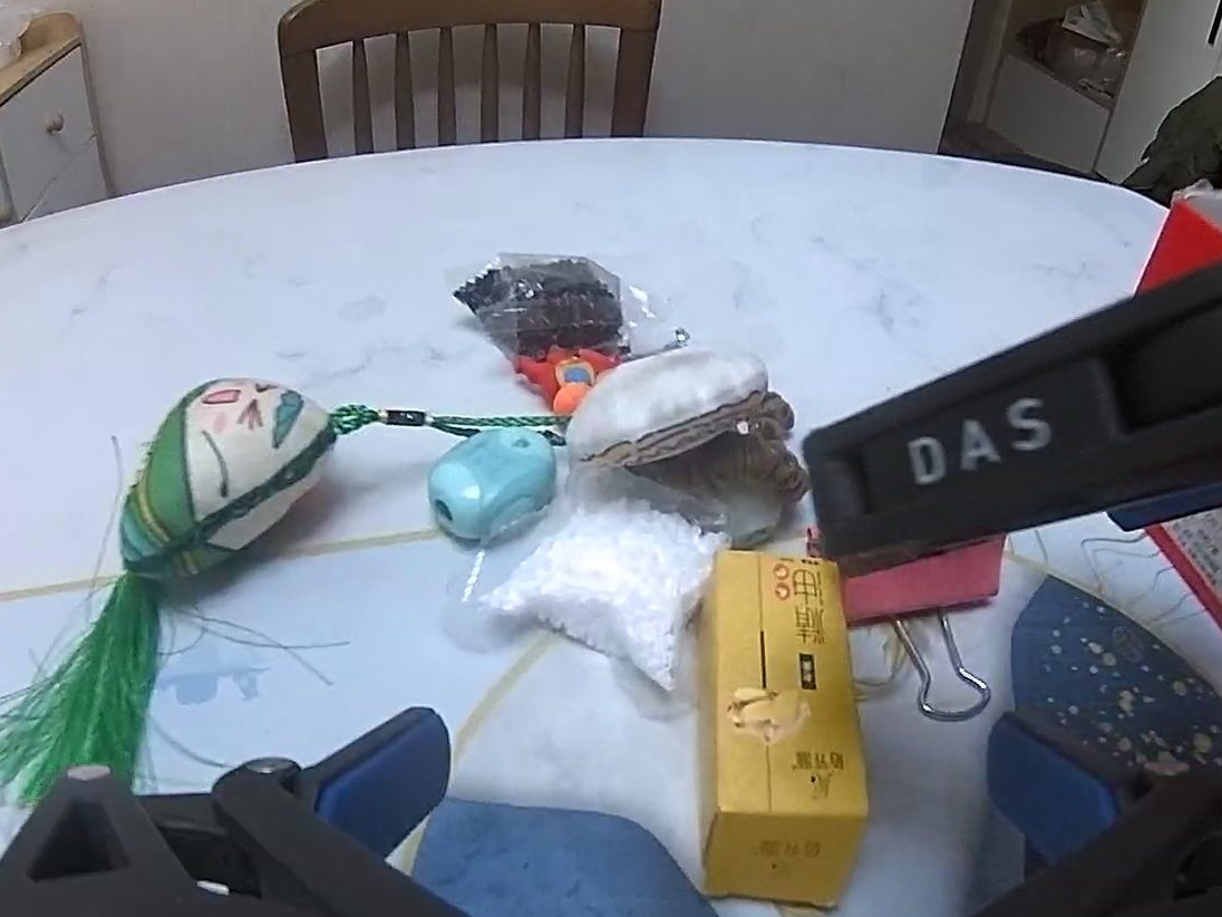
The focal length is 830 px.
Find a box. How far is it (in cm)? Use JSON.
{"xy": [782, 766], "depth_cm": 17.0}
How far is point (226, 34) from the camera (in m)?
0.760
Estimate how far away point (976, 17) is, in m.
2.580
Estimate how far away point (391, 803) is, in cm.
11.3
